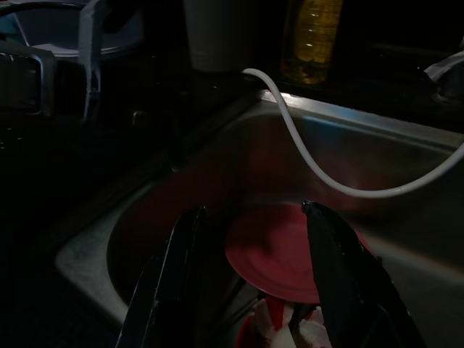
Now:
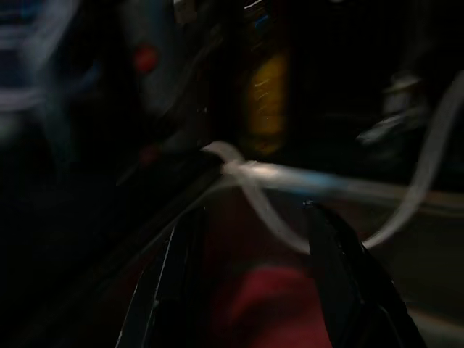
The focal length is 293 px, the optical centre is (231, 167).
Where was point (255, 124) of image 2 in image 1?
[300, 49]
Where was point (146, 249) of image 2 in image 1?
[178, 164]
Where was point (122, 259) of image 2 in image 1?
[155, 170]
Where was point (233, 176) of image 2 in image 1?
[271, 104]
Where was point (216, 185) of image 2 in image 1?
[250, 112]
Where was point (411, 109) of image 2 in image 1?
out of view
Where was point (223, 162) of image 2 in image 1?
[261, 87]
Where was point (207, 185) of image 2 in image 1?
[241, 110]
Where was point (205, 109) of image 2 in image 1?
[247, 27]
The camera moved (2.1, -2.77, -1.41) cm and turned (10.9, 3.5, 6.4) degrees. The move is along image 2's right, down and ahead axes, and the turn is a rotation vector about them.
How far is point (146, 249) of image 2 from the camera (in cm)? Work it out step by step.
Match in image 1: (178, 164)
Lens distortion: small
Corrected for the turn = (178, 164) rotated by (-10.9, -3.5, -6.4) degrees = (161, 228)
Parallax in y = 228 − 249 = -21 px
Pixels from centre = 228 − 167 = 61 px
Depth = (focal length × move down − pixels from centre × move ahead) / parallax = (293 × (-2.77) − 61 × (-1.41)) / (-21) = (-811.61 − (-86.01)) / (-21) = -725.6 / (-21) = 34.6 cm
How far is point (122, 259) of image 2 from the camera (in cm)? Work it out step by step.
Match in image 1: (155, 170)
Lens distortion: small
Corrected for the turn = (155, 170) rotated by (-10.9, -3.5, -6.4) degrees = (138, 237)
Parallax in y = 237 − 259 = -22 px
Pixels from centre = 237 − 167 = 70 px
Depth = (focal length × move down − pixels from centre × move ahead) / parallax = (293 × (-2.77) − 70 × (-1.41)) / (-22) = (-811.61 − (-98.7)) / (-22) = -712.91 / (-22) = 32.4 cm
